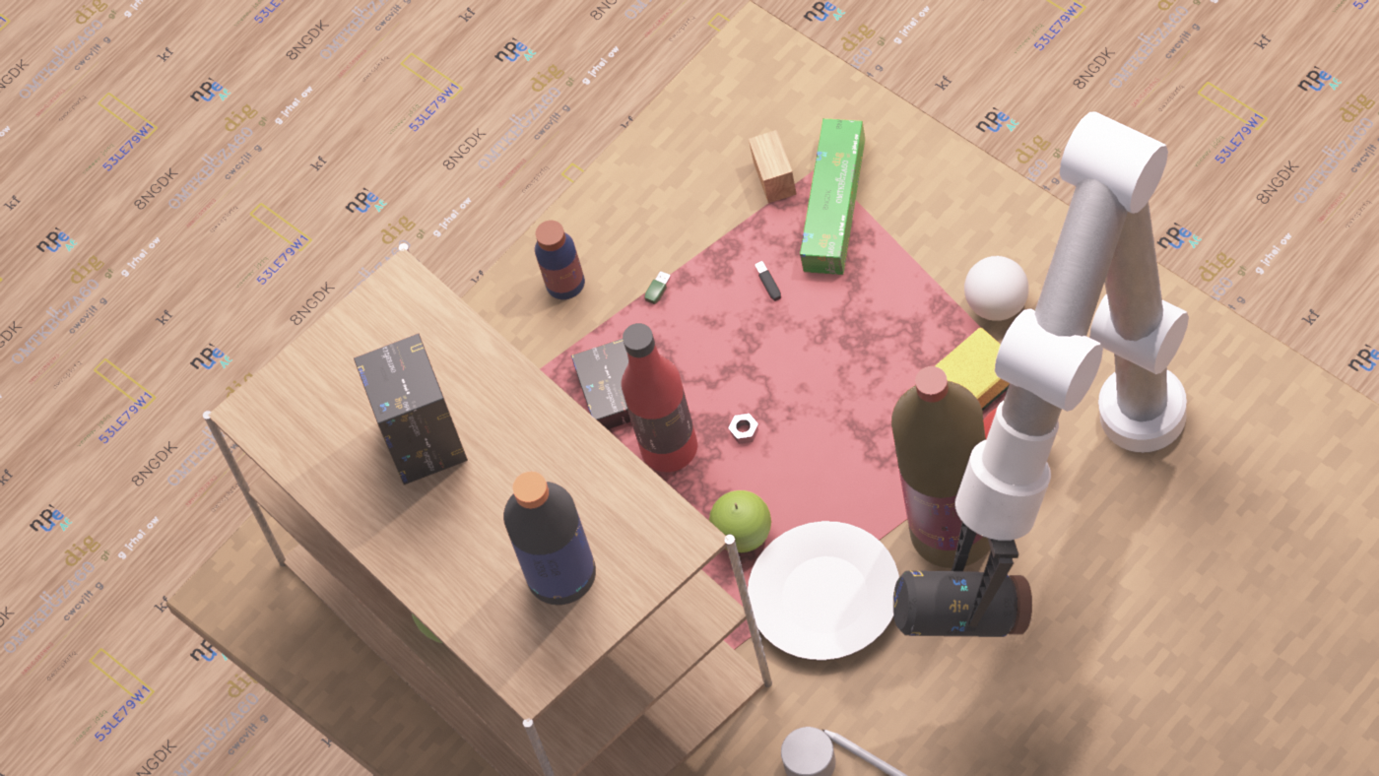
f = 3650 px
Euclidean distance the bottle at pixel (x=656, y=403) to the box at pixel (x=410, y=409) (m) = 0.4
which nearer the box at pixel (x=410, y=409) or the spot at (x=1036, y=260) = box at pixel (x=410, y=409)
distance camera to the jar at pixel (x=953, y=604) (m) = 3.4
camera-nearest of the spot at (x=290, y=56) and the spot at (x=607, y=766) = spot at (x=607, y=766)
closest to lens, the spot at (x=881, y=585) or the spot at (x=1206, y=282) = spot at (x=881, y=585)
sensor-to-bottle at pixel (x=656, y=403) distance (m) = 3.6
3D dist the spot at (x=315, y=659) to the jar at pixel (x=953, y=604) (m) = 0.7
